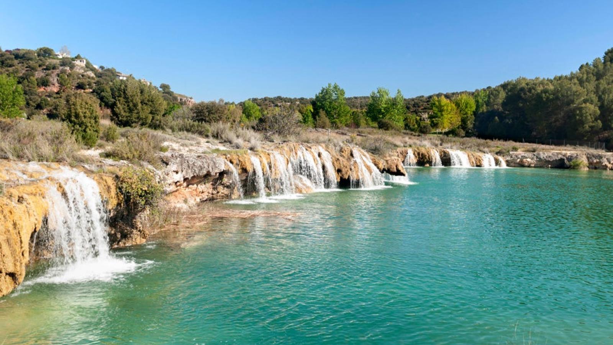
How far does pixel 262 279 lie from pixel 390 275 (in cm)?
320

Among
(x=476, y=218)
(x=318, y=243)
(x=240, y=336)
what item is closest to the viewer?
(x=240, y=336)

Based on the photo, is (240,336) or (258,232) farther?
(258,232)

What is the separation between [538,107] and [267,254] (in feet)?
258

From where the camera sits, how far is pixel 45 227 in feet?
32.4

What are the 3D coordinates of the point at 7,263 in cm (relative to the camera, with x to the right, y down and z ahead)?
(-587, 180, 809)

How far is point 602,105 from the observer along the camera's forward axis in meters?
69.2

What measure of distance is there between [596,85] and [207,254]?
86664mm

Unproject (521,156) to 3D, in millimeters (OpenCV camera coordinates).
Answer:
(30759, -2219, 58812)

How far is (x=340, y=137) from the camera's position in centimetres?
4900

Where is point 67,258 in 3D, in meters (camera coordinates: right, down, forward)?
(-5.97, 2.14, 10.26)

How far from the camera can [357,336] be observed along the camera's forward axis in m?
7.12

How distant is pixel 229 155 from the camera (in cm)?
2066

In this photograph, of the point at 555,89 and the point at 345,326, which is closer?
the point at 345,326

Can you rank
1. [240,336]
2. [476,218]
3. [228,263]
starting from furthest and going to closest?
[476,218] → [228,263] → [240,336]

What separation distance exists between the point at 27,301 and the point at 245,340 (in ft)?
15.3

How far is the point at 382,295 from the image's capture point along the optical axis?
893 centimetres

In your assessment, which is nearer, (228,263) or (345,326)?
(345,326)

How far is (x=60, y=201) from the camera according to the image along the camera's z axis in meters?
10.1

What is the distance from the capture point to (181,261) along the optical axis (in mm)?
10922

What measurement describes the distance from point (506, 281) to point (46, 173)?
12095mm

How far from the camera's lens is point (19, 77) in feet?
206

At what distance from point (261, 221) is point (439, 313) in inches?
364
